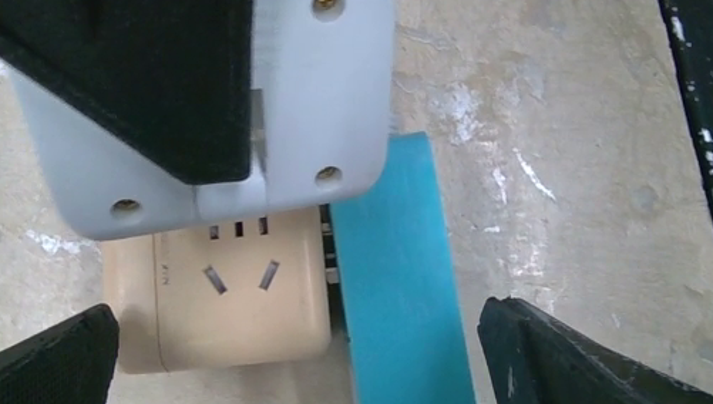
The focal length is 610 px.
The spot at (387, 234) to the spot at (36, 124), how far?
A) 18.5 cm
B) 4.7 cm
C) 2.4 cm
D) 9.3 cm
D)
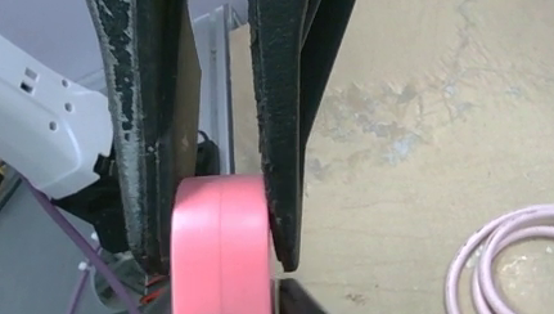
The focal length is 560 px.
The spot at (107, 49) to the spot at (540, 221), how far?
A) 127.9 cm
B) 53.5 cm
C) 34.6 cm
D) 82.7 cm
C)
